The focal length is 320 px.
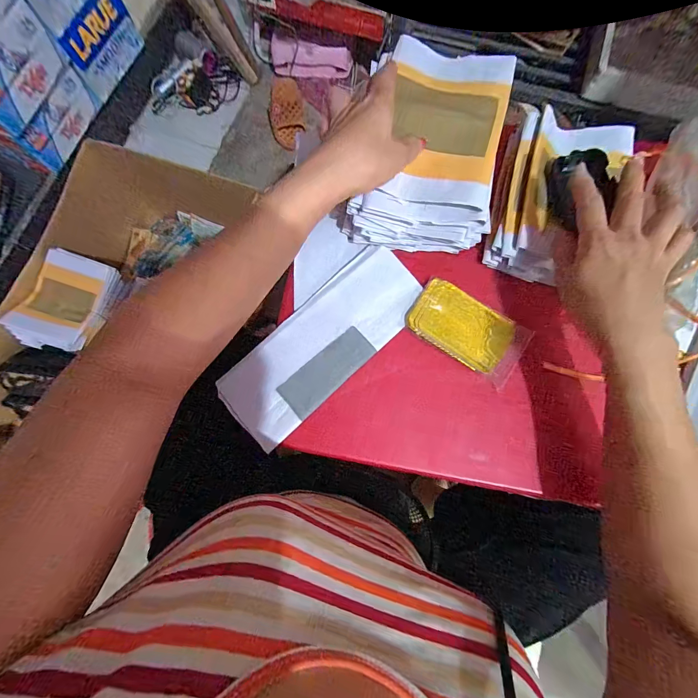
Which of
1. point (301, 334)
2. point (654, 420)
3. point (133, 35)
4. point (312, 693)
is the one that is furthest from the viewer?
point (133, 35)

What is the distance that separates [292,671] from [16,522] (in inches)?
5.90

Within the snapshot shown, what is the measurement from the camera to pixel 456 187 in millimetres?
304

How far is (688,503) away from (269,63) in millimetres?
1408

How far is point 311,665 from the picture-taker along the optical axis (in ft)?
0.47

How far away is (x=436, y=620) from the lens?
0.623ft

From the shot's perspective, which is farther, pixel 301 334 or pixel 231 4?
pixel 231 4

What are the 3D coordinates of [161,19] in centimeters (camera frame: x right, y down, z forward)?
(-57.5, -101.0, 98.6)

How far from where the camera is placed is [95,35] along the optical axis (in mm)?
811

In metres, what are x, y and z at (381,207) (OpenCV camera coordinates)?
(0.032, -0.141, 0.318)

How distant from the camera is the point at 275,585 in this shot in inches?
6.86

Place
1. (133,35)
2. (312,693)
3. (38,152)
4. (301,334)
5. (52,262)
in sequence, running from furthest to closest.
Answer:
(133,35)
(38,152)
(52,262)
(301,334)
(312,693)

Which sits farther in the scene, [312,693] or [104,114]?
[104,114]

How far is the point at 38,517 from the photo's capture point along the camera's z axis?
165 millimetres

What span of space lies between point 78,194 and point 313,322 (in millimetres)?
712

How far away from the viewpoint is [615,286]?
262 millimetres

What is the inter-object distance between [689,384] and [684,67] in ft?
3.82

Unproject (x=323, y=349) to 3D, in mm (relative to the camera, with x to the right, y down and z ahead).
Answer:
(-27, 1, 341)

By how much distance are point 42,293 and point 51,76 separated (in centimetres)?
52.9

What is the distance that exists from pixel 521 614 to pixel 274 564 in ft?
1.22

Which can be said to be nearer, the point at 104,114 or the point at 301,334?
the point at 301,334

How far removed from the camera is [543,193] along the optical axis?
353mm

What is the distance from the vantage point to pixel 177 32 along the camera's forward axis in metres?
1.06
